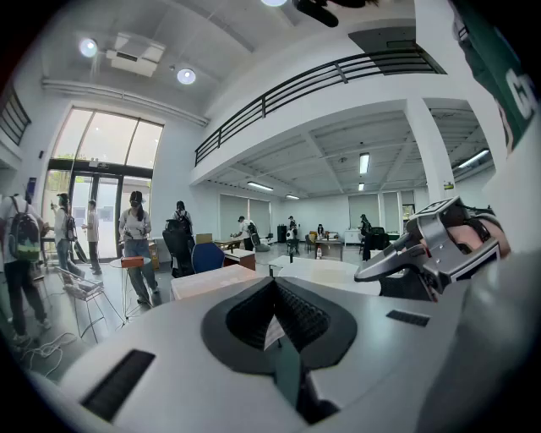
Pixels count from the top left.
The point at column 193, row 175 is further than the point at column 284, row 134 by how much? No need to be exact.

approximately 1.7 m

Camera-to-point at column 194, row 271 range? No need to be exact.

approximately 1.4 m

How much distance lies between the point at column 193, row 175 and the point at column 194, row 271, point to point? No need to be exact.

approximately 3.2 m

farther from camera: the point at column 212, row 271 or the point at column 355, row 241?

the point at column 355, row 241

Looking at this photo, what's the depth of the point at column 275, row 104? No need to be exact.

approximately 1.9 m

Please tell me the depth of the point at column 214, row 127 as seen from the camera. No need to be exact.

approximately 3.4 m

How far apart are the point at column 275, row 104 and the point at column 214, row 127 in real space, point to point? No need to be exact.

approximately 2.5 m

